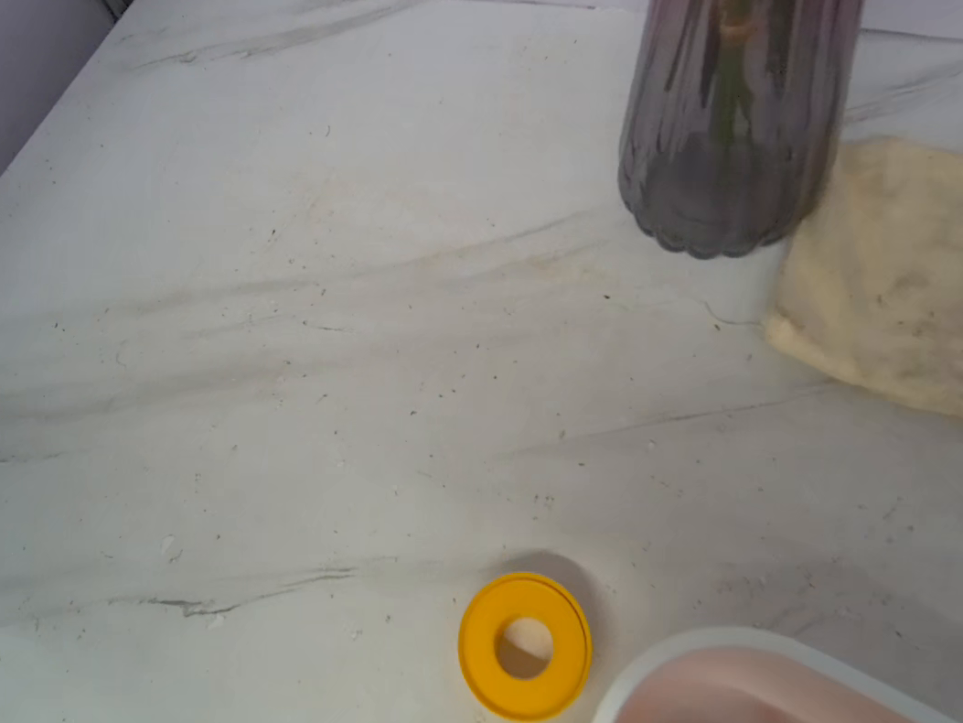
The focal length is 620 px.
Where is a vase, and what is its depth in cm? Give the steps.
Position in the image: (738, 77)
Opposite edges: (639, 46), (848, 84)
Size in the image = √((848 − 639)² + (84 − 46)²) = 212 px
Physical size ≈ 9.3 cm
Distance = focal length × physical size / size in the image = 620 × 9.3 / 212 = 27.2 cm
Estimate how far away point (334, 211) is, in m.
0.412
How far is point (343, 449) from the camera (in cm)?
34.0
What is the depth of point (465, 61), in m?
0.437
